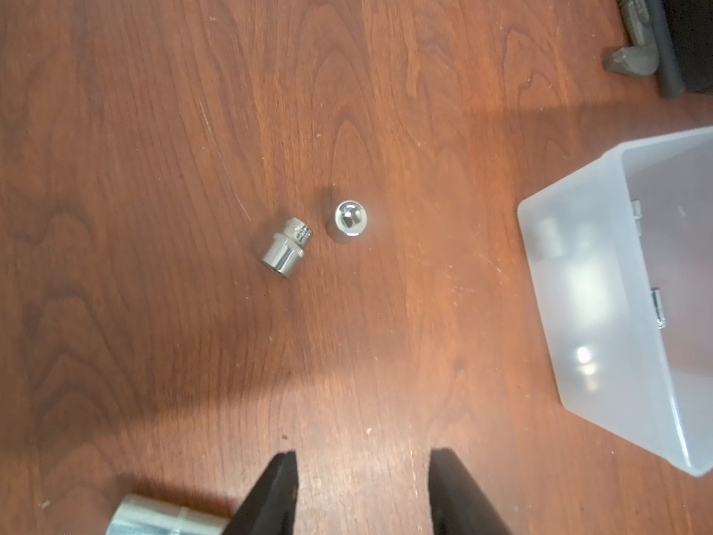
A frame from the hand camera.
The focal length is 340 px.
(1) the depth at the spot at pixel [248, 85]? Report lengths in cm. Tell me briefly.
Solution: 17.7 centimetres from the camera.
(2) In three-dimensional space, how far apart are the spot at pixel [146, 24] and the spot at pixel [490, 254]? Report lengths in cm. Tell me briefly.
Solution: About 21.6 centimetres, straight-line.
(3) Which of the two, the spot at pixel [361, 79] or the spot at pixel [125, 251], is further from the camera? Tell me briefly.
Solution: The spot at pixel [361, 79], I'd say.
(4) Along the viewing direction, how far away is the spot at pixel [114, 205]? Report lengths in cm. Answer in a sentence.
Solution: The depth is 15.5 centimetres.
